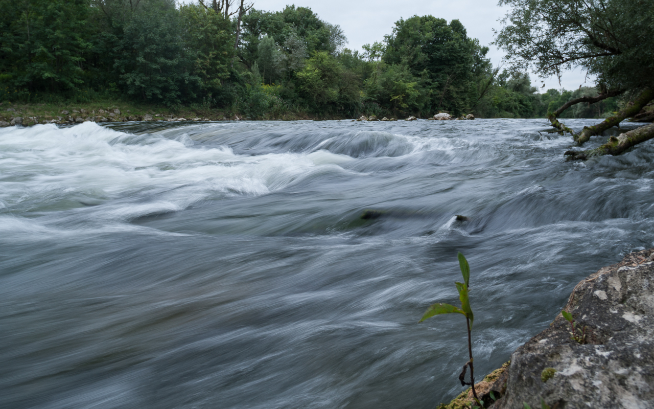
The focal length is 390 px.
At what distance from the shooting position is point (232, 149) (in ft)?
37.0

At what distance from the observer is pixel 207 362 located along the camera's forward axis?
2049 millimetres

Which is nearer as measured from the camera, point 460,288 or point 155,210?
point 460,288

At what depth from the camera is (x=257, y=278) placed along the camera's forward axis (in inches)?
124

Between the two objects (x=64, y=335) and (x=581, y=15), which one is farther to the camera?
(x=581, y=15)

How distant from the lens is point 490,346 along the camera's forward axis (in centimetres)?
190

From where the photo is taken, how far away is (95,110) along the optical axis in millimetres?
23969

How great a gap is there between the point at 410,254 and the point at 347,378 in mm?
1809

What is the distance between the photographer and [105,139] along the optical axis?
14.0 m

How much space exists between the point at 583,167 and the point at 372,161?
13.2 ft

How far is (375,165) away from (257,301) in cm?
609

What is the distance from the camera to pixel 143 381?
1.91 meters

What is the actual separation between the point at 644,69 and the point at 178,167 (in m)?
12.6

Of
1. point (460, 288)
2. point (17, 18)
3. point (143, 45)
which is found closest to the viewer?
point (460, 288)

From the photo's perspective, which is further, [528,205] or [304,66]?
[304,66]

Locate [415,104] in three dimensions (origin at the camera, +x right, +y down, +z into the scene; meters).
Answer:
(9.61, -10.89, 42.75)

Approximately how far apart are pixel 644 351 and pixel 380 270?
2.31 metres

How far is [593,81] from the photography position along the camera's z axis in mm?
12789

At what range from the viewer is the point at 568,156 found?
21.3 feet

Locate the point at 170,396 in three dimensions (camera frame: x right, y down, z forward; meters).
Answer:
(-0.71, 0.87, 1.78)

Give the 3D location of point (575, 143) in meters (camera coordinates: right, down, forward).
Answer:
(5.80, -1.42, 9.22)

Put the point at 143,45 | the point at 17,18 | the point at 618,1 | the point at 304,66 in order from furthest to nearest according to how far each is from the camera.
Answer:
the point at 304,66
the point at 143,45
the point at 17,18
the point at 618,1

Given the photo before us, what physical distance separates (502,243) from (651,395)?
303 centimetres
